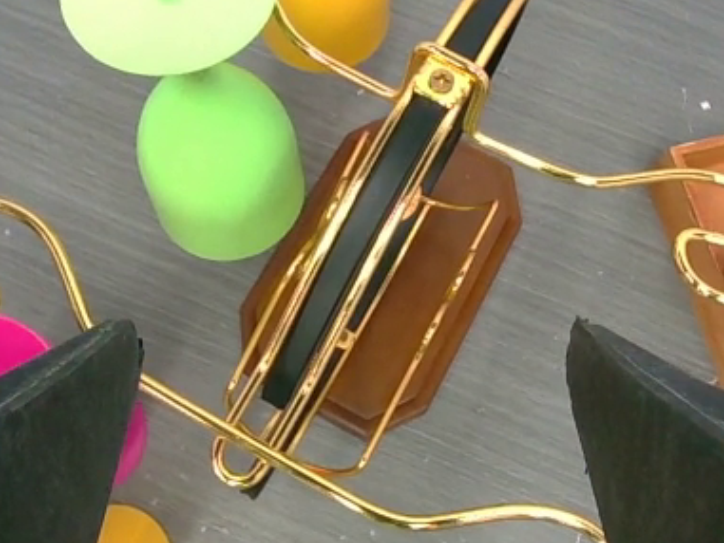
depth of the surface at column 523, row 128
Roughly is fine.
55cm.

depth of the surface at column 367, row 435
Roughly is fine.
47cm.

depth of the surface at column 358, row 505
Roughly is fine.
22cm.

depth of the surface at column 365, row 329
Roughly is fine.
48cm.

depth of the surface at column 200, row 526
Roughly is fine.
46cm.

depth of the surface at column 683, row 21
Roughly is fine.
58cm.

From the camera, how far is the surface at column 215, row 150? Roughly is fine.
33cm.

